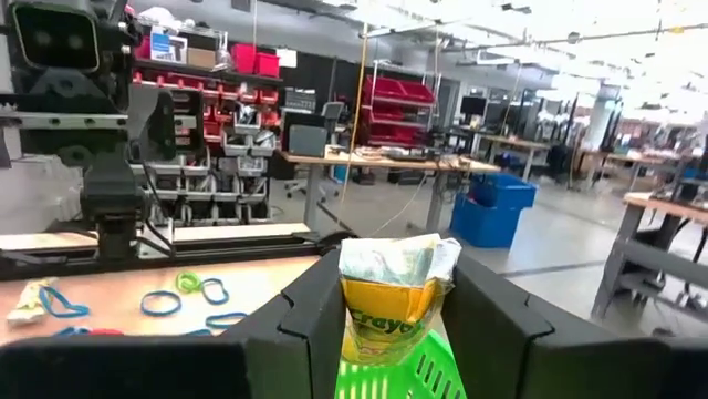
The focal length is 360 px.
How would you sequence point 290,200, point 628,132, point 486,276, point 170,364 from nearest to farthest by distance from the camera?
point 170,364
point 486,276
point 290,200
point 628,132

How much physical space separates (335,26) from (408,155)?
10.052 ft

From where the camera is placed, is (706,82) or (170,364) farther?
(706,82)

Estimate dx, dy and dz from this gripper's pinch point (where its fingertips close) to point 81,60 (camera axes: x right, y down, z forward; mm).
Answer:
(-211, -121, 148)

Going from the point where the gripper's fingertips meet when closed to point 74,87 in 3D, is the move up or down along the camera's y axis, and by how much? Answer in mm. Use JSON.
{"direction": "up", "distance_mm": 102}

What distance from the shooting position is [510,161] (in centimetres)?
549.2

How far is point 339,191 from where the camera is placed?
4.30 meters

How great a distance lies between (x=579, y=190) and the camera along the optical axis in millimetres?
5457

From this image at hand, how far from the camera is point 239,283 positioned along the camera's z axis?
1.991 ft

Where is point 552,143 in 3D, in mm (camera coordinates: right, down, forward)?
(2998, -877, 5385)

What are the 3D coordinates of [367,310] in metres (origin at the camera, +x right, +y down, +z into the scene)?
(0.003, 0.028, 0.091)

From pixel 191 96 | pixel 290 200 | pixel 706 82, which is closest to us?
pixel 191 96

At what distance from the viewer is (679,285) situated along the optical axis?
2445mm

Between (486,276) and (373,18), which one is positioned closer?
(486,276)

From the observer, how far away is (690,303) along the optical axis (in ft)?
7.40

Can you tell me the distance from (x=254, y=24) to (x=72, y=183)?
10.272 ft

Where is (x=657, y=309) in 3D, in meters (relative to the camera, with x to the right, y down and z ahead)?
(2.188, 0.785, 2.550)

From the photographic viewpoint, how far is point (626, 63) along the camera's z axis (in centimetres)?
482.8

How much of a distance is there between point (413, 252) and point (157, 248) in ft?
2.12

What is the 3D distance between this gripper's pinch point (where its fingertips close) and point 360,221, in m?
3.47

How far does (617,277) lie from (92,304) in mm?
2969

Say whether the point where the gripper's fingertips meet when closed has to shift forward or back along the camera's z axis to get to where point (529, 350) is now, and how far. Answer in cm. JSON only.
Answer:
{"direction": "back", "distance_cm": 5.2}

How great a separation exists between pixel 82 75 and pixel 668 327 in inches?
126.93

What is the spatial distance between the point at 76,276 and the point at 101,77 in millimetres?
442

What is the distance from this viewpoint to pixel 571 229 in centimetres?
411.5

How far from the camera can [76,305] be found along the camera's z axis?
495 millimetres

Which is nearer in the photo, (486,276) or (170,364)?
(170,364)
